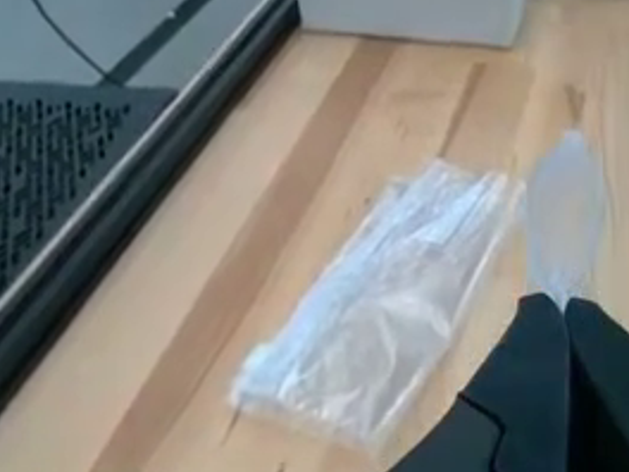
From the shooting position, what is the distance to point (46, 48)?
2.222 metres

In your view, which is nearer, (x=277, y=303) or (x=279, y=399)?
(x=279, y=399)

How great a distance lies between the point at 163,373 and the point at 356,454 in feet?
0.326

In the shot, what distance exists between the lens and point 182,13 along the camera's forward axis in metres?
2.279

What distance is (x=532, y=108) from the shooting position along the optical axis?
470 mm

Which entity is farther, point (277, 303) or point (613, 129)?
point (613, 129)

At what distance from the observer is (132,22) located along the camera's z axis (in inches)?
89.74

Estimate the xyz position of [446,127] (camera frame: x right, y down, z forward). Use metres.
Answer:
(0.081, -0.066, 0.468)

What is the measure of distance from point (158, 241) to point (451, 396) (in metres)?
0.184

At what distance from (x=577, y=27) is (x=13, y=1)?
7.450 ft

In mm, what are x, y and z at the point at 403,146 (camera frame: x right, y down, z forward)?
(54, -53, 462)

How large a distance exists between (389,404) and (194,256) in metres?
0.141

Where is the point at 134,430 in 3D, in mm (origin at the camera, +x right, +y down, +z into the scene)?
(-71, 80, 347)

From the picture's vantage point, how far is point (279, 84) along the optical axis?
530 mm

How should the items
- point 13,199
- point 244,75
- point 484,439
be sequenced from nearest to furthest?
point 484,439
point 244,75
point 13,199

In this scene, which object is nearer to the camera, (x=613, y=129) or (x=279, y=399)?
(x=279, y=399)

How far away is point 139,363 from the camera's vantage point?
1.226ft

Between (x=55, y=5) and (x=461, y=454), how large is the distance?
2.557 m

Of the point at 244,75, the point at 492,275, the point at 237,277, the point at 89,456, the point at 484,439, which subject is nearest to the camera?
the point at 484,439

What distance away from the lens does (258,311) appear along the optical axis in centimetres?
38.4

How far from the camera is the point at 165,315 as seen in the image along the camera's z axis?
1.286 feet

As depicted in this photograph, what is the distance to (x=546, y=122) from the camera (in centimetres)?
45.7

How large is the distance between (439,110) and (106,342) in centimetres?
23.3
